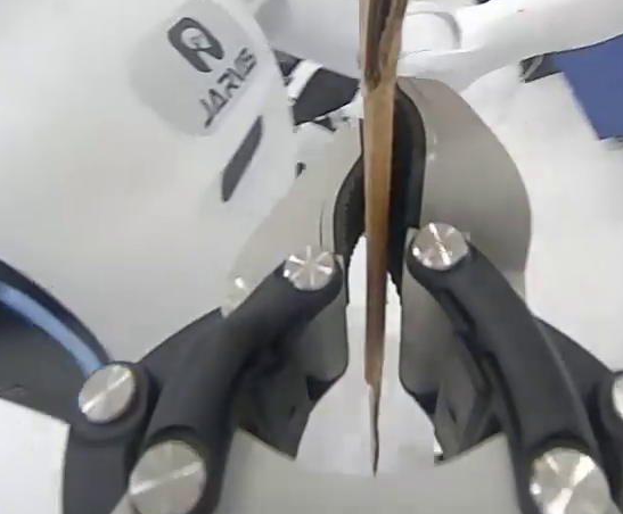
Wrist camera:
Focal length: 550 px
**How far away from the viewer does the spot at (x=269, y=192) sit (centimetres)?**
approx. 35.3 cm

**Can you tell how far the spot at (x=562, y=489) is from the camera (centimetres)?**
approx. 6.2 cm

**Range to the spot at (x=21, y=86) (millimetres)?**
approx. 238 mm

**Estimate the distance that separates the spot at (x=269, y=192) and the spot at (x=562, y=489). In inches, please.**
approx. 11.9 in

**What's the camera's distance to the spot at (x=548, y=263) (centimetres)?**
approx. 158.9 cm

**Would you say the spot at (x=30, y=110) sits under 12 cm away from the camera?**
nope

